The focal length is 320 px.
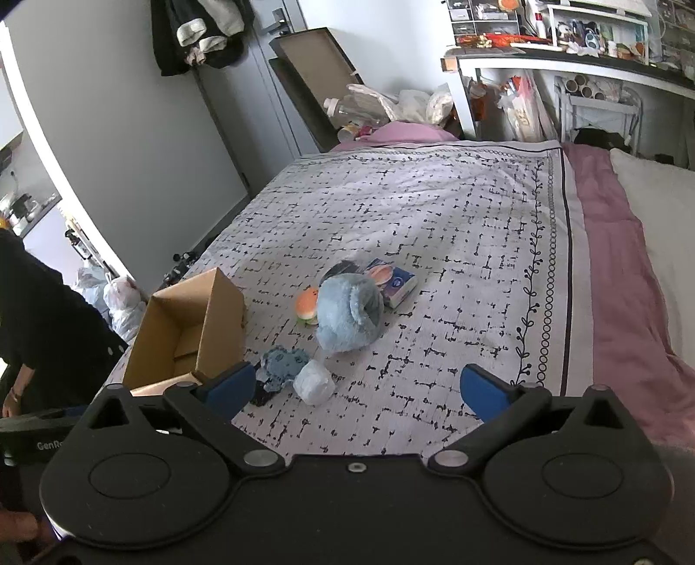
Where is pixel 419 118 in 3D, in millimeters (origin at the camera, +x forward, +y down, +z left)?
(903, -523, -195)

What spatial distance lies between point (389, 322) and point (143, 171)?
5.013ft

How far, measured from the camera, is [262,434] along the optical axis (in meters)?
0.348

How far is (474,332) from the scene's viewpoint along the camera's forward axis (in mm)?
370

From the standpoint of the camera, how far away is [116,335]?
1166 mm

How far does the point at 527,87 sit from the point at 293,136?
44.77 inches

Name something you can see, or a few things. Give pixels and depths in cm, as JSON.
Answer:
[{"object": "blue tissue pack", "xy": [393, 283], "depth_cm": 42.6}]

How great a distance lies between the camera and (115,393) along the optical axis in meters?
0.069

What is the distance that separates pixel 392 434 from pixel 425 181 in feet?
1.663

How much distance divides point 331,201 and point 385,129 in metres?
0.375

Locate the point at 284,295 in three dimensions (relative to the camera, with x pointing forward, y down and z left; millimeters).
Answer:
(523, 14, 119)

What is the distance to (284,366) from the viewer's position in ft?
1.258

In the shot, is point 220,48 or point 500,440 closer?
point 500,440

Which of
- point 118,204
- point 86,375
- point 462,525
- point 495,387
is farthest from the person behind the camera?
point 118,204

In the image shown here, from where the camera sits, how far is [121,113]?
1.063 meters

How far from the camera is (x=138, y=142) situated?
120.4 cm

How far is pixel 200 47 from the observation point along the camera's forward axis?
1.013 m

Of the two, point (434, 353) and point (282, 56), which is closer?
point (434, 353)
